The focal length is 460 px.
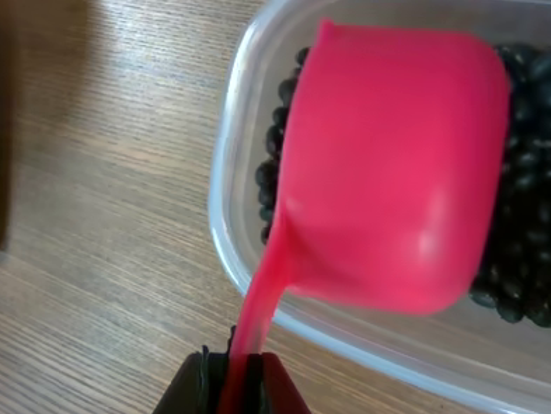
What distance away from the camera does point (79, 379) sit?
286 millimetres

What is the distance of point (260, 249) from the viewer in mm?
157

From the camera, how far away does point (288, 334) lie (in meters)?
0.233

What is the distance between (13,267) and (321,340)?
0.236 meters

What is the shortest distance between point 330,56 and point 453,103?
35 millimetres

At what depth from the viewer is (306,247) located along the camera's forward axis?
0.126 metres

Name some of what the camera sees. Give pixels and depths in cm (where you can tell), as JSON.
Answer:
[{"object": "pink scoop", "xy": [393, 169], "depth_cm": 12.2}, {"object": "clear plastic tub", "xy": [253, 141]}]

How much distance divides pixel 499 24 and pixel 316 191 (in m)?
0.086

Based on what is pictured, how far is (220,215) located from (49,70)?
173 millimetres

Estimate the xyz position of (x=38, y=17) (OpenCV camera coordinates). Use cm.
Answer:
(-13.7, -10.9, 24.9)

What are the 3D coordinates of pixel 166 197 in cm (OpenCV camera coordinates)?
(-6.0, -0.5, 24.3)

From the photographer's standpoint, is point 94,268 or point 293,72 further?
point 94,268

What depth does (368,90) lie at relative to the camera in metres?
0.125

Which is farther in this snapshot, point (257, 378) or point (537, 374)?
point (537, 374)

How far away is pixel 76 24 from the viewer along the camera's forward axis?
242 mm

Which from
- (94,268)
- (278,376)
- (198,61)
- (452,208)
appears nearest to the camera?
(278,376)

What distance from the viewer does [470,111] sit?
0.123 m

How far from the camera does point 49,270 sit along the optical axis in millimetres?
279
